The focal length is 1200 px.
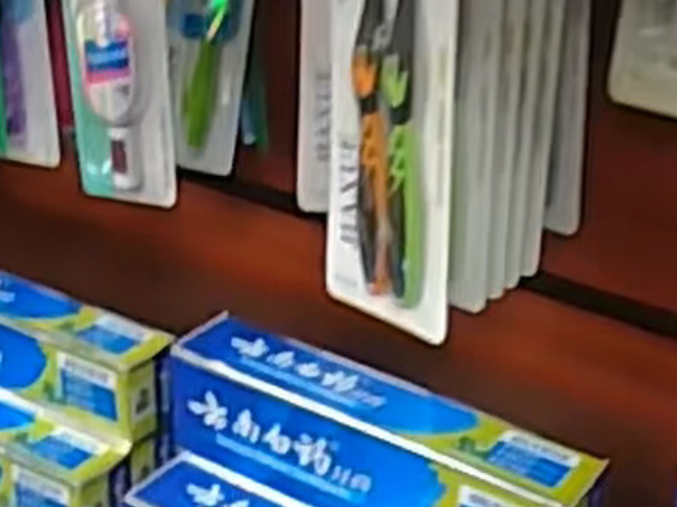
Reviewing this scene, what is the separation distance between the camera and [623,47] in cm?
51.4

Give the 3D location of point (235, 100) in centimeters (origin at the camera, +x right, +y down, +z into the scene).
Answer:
(-5.6, -8.4, 67.0)

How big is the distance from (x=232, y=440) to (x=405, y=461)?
9.1 cm

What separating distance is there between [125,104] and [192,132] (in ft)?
0.236

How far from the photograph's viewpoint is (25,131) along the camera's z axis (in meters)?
0.666

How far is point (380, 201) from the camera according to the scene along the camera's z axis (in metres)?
0.492

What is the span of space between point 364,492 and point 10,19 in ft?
1.044

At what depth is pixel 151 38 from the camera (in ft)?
1.921

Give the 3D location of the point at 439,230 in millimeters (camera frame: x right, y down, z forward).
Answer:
(42, -9, 491)

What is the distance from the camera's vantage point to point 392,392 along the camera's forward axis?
500mm

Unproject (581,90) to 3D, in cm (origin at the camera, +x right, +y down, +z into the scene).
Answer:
(11.8, -7.9, 57.8)

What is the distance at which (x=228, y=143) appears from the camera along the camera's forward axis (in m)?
0.683

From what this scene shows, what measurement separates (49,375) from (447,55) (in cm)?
25.5

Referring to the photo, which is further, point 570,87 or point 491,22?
point 570,87

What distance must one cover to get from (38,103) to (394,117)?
0.884 feet

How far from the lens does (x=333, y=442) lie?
0.489 metres

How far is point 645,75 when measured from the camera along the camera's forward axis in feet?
1.660

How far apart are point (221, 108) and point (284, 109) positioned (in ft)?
0.156

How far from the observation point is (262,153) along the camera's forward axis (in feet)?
2.274

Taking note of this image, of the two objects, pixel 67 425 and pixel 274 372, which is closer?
pixel 274 372

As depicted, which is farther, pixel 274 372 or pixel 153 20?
pixel 153 20
